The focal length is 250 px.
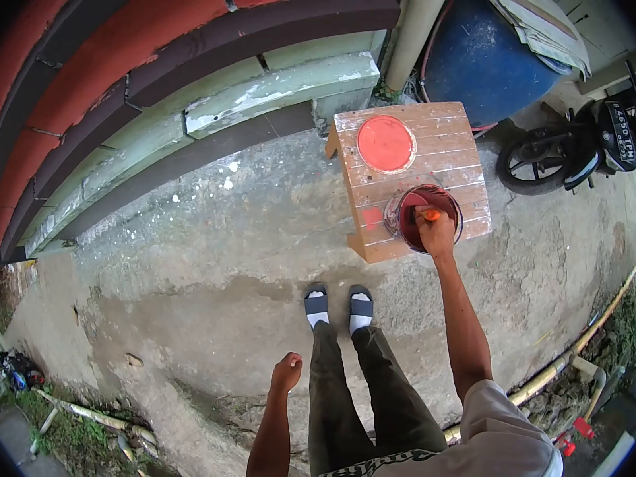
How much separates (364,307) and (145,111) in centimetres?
118.5

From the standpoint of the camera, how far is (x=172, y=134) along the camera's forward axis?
2.042 ft

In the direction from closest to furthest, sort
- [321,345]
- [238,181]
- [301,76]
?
1. [301,76]
2. [321,345]
3. [238,181]

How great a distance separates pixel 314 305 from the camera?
44.77 inches

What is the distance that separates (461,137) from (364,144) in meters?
0.332

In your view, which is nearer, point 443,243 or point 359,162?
point 443,243

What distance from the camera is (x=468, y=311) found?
1.235 feet

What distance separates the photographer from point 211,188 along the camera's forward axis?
113.6 centimetres

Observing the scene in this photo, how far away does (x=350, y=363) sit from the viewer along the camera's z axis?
3.742 ft

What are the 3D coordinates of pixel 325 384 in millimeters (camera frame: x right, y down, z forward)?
(24, 450, 660)

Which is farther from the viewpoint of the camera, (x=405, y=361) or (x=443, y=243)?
(x=405, y=361)

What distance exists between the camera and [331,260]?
1152mm

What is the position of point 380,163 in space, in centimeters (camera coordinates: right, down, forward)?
(17.7, -21.4, 65.6)

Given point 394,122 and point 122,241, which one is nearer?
point 394,122

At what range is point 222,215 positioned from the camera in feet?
3.764

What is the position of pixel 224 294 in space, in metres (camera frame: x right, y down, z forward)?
(-0.487, 0.290, 1.191)

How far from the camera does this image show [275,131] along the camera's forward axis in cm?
102.4

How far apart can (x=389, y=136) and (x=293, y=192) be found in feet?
1.883

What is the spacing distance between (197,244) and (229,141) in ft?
1.861

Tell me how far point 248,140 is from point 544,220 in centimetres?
175.8

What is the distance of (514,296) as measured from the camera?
109.6 centimetres

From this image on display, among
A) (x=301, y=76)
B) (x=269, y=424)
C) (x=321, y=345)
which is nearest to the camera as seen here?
(x=269, y=424)

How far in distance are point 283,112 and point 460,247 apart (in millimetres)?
1082
